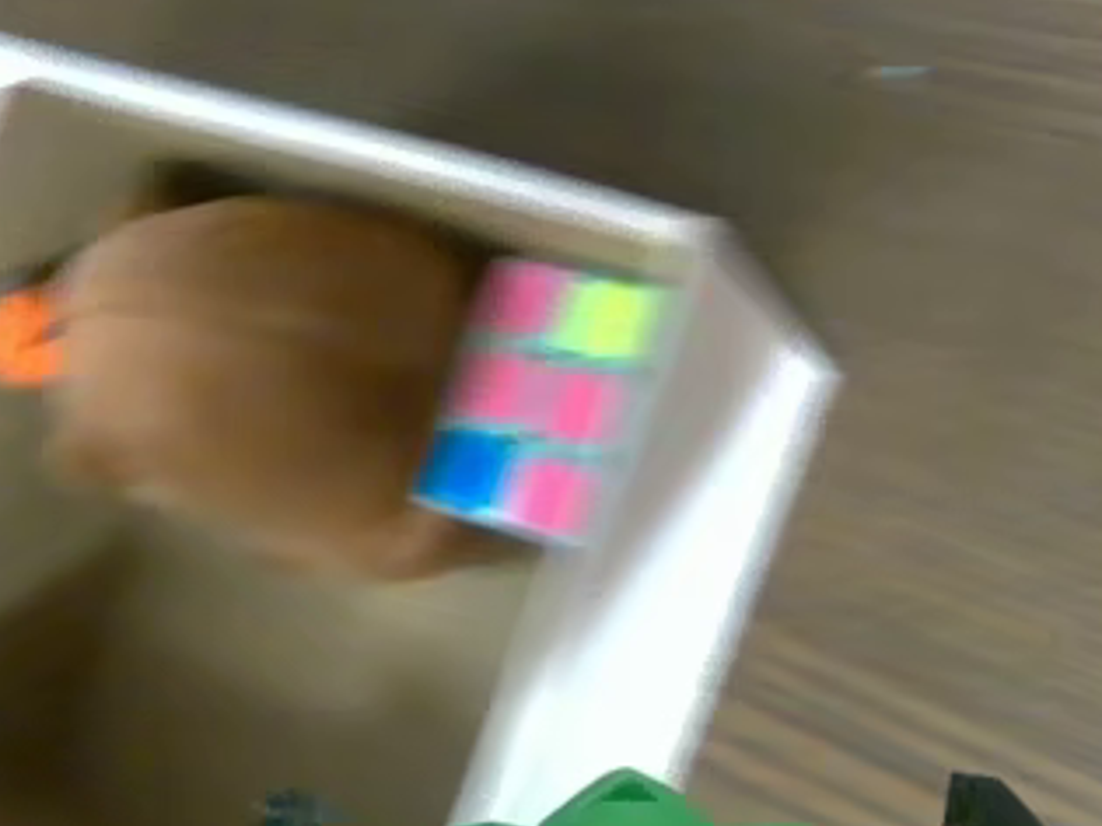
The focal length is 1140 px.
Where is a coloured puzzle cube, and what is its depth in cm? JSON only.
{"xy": [526, 449], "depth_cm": 21.9}
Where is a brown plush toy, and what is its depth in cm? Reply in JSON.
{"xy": [264, 309], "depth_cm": 21.3}
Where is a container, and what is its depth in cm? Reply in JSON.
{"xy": [29, 687], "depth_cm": 32.4}
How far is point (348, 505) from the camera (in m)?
0.22
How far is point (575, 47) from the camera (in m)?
0.32
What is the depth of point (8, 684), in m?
0.32
